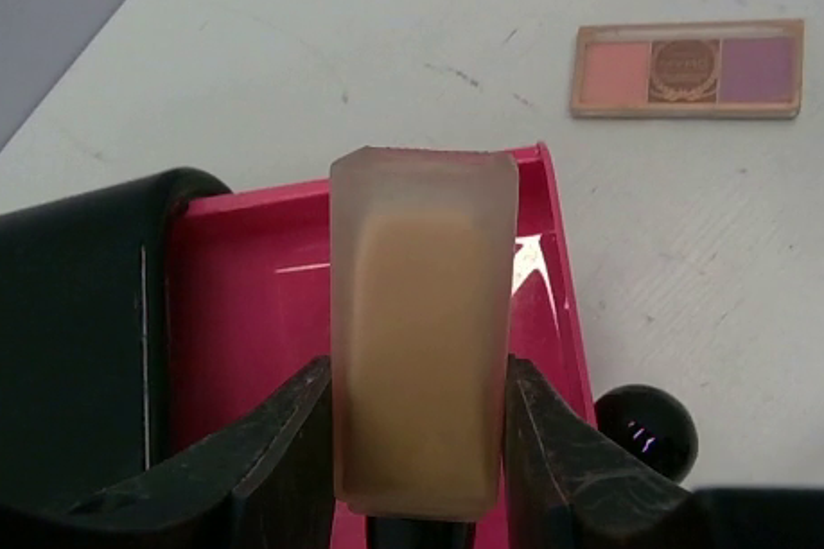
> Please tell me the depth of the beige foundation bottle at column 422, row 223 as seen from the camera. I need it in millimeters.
117
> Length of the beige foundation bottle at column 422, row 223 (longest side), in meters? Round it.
0.07
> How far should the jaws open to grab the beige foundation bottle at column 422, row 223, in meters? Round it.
0.03
